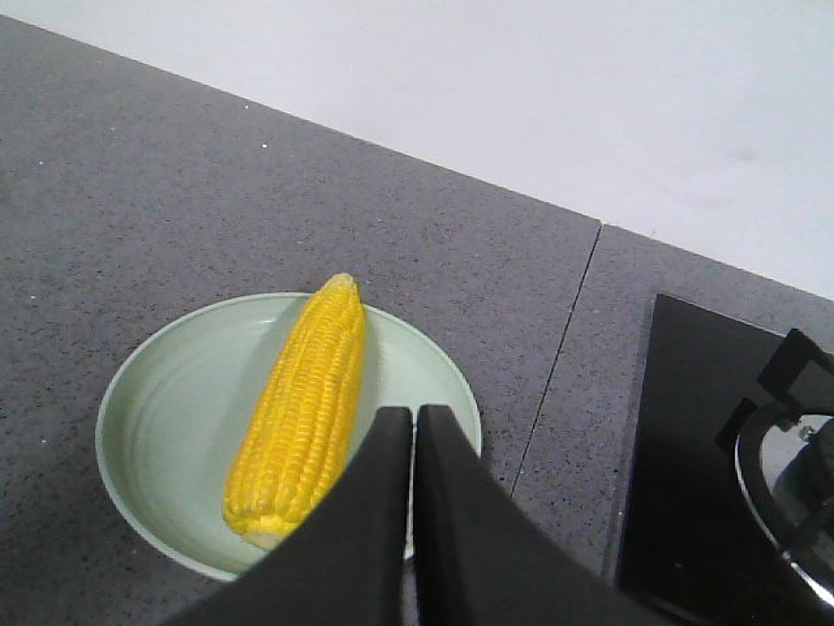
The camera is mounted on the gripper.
is the corn cob at (288,463) thinner than 8 centimeters across
a. No
b. Yes
Answer: b
nearer the camera? the green plate at (177,403) or the corn cob at (288,463)
a. the green plate
b. the corn cob
Answer: b
